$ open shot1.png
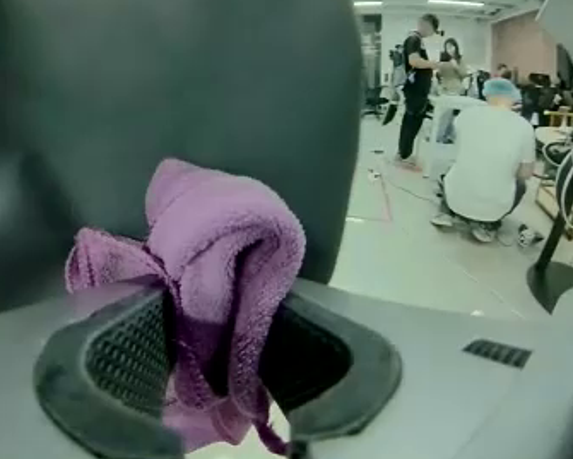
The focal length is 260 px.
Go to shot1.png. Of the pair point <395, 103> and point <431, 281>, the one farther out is point <395, 103>.
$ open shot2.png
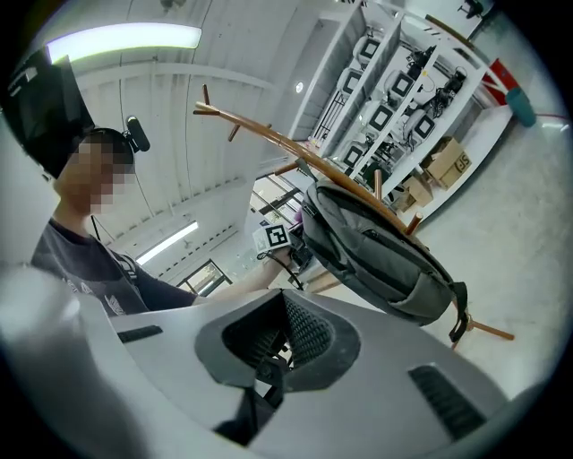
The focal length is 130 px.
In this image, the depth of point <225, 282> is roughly 3.46 m.
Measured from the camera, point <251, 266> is 3.46 m away.
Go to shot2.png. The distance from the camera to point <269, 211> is 5.68 m.
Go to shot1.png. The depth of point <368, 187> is 2.41 m.
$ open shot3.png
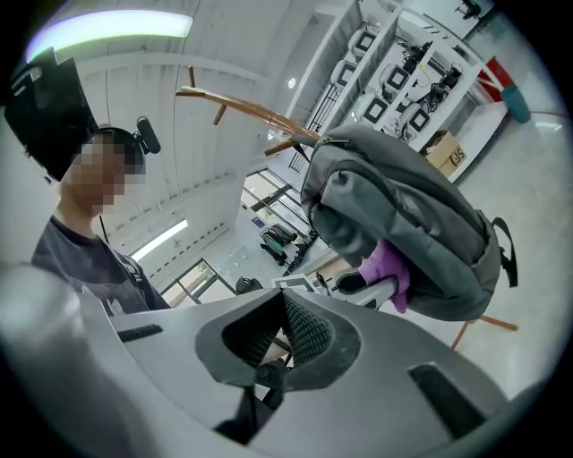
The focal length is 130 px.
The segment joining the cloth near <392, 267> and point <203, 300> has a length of 4.06 m.
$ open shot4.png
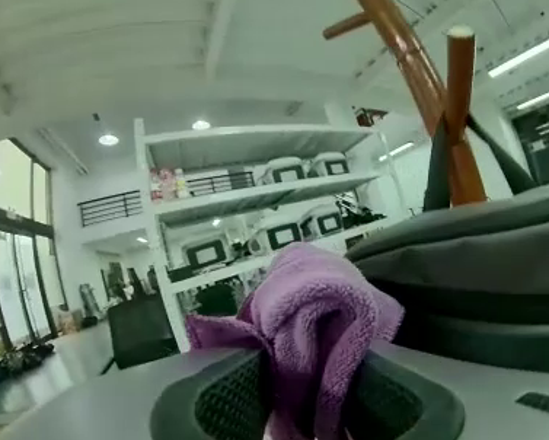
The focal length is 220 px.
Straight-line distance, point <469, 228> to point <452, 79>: 0.10 m.
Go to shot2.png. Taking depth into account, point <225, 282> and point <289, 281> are 1.83 m apart.
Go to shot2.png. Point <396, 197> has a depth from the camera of 1.53 m.
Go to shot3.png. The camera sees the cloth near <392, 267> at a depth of 0.16 m.
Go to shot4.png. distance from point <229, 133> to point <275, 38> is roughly 1.24 m
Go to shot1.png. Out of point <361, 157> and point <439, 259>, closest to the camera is point <439, 259>.
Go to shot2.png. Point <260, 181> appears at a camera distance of 6.36 m.
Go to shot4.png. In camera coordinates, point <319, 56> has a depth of 2.08 m.
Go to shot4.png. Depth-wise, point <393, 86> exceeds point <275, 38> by 1.02 m.
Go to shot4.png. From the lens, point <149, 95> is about 1.79 m away.
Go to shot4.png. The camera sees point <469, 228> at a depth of 0.09 m.
